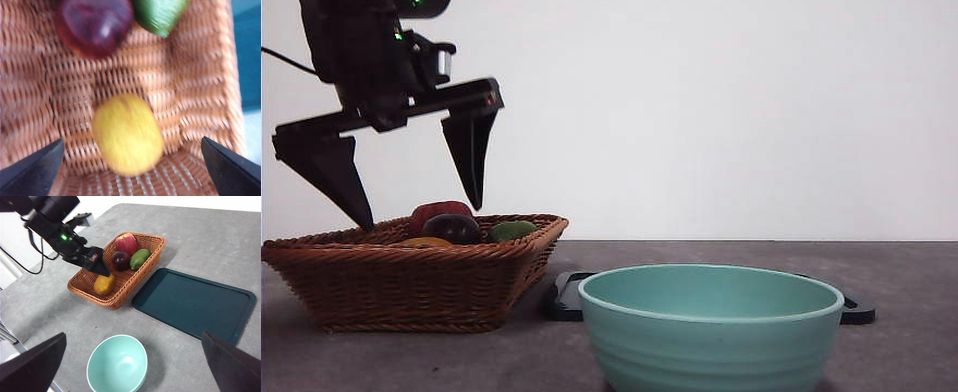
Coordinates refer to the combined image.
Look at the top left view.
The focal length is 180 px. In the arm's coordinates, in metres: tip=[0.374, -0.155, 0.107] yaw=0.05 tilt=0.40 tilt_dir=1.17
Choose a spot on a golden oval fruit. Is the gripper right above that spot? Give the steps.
Golden oval fruit: pixel (126, 134)
Spot straight below the gripper: (129, 135)
Offset right in the picture ≈ -0.002 m
Offset up in the picture ≈ 0.001 m
Picture right, in the arm's axes = (cos(yaw), sin(yaw)) = (cos(0.05), sin(0.05)) = (0.999, 0.050)
Picture up, in the arm's axes = (-sin(yaw), cos(yaw)) = (-0.050, 0.999)
Move = offset right · picture right + offset up · picture up = -0.002 · (0.999, 0.050) + 0.001 · (-0.050, 0.999) = (-0.002, 0.001) m
Target = tip + move = (0.374, -0.155) + (-0.002, 0.001) = (0.372, -0.154) m
Length of the move = √((-0.002)² + 0.001²) = 0.002 m
Lined up (within 0.02 m)? 0.002 < 0.02, so yes
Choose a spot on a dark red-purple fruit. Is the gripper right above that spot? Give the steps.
Dark red-purple fruit: pixel (95, 25)
Spot straight below the gripper: (129, 135)
Offset right in the picture ≈ -0.026 m
Offset up in the picture ≈ 0.081 m
Picture right, in the arm's axes = (cos(yaw), sin(yaw)) = (cos(0.05), sin(0.05)) = (0.999, 0.050)
Picture up, in the arm's axes = (-sin(yaw), cos(yaw)) = (-0.050, 0.999)
Move = offset right · picture right + offset up · picture up = -0.026 · (0.999, 0.050) + 0.081 · (-0.050, 0.999) = (-0.030, 0.080) m
Target = tip + move = (0.374, -0.155) + (-0.030, 0.080) = (0.344, -0.075) m
Length of the move = √((-0.030)² + 0.080²) = 0.085 m
Lined up (within 0.02 m)? 0.085 ≥ 0.02, so no
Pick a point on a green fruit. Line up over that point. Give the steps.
Green fruit: pixel (160, 14)
Spot straight below the gripper: (129, 135)
Offset right in the picture ≈ 0.026 m
Offset up in the picture ≈ 0.098 m
Picture right, in the arm's axes = (cos(yaw), sin(yaw)) = (cos(0.05), sin(0.05)) = (0.999, 0.050)
Picture up, in the arm's axes = (-sin(yaw), cos(yaw)) = (-0.050, 0.999)
Move = offset right · picture right + offset up · picture up = 0.026 · (0.999, 0.050) + 0.098 · (-0.050, 0.999) = (0.021, 0.099) m
Target = tip + move = (0.374, -0.155) + (0.021, 0.099) = (0.395, -0.056) m
Length of the move = √(0.021² + 0.099²) = 0.101 m
Lined up to begin with (within 0.02 m)? 0.101 ≥ 0.02, so no
